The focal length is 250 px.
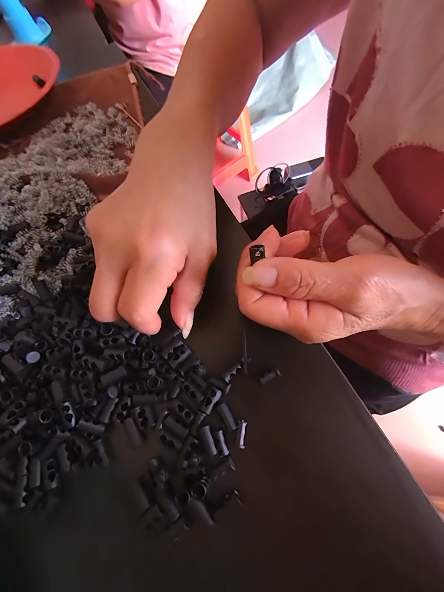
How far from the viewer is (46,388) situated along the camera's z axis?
7.32 inches

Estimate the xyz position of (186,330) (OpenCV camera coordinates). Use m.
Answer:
(-0.026, 0.025, 0.183)

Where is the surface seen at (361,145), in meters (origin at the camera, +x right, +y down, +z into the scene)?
(0.132, -0.143, 0.236)

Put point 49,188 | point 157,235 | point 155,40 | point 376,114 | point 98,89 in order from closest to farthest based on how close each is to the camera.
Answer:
1. point 157,235
2. point 376,114
3. point 49,188
4. point 98,89
5. point 155,40

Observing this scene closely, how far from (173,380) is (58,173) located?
243mm

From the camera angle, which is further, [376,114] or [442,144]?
[376,114]

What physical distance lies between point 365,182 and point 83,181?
282 millimetres

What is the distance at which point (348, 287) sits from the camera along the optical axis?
0.427 ft

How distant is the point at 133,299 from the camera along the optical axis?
14.2 cm

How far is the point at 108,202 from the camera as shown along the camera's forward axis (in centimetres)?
16.5

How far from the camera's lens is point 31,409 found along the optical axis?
18.1cm

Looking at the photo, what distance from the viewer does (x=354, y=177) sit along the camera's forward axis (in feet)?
0.845

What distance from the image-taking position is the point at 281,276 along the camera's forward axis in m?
0.139

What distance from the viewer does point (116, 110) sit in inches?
12.32

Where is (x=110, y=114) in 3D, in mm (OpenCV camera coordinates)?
(-139, -226, 310)

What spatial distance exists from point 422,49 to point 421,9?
21 mm

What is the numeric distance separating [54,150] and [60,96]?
0.106 m

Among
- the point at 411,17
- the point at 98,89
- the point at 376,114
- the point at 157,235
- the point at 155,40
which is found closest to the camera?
the point at 157,235

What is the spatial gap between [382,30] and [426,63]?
2.01 inches

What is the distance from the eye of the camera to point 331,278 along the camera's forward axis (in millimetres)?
132

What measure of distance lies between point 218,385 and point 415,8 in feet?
0.936

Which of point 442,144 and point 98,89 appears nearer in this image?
point 442,144
